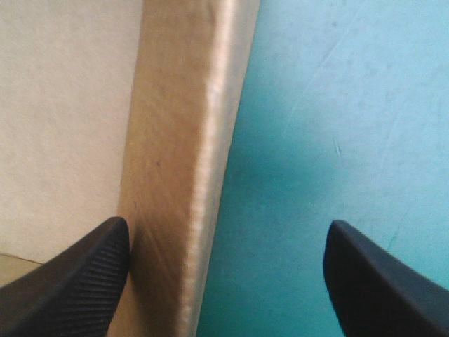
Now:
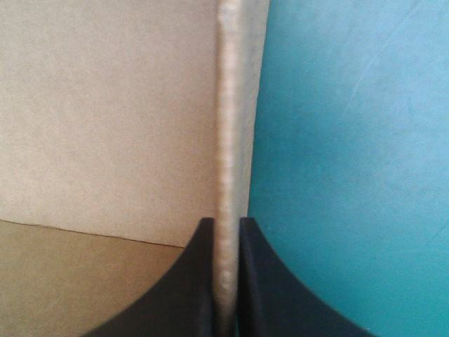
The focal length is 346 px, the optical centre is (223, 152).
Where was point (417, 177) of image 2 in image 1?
[351, 209]
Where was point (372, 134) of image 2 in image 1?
[307, 172]
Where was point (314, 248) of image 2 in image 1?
[267, 287]
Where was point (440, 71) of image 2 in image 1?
[358, 112]
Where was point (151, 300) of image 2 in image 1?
on the gripper
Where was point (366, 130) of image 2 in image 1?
[300, 169]
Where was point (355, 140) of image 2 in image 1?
[292, 179]
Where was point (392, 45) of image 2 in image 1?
[313, 92]
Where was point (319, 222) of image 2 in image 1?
[268, 260]
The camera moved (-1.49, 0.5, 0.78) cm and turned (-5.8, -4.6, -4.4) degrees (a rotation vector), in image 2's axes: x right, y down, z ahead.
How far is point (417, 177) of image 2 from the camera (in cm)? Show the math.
In image 1: (351, 209)
Lens distortion: small
With the camera's turn undone = (351, 209) rotated by (5.8, 4.6, 4.4) degrees = (378, 186)
Disparity in x = 378 - 417 = -39 px
Pixels from centre = 378 - 223 = 155 px
Depth = (focal length * move right - pixels from centre * move ahead) / disparity = (346 * (-1.49) - 155 * 0.78) / (-39) = (-515.54 - 120.9) / (-39) = -636.44 / (-39) = 16.3 cm
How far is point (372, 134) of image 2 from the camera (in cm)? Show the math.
In image 1: (307, 172)
Lens distortion: small
With the camera's turn undone = (307, 172) rotated by (5.8, 4.6, 4.4) degrees = (336, 145)
Disparity in x = 336 - 372 = -36 px
Pixels from centre = 336 - 223 = 113 px
Depth = (focal length * move right - pixels from centre * move ahead) / disparity = (346 * (-1.49) - 113 * 0.78) / (-36) = (-515.54 - 88.14) / (-36) = -603.68 / (-36) = 16.8 cm
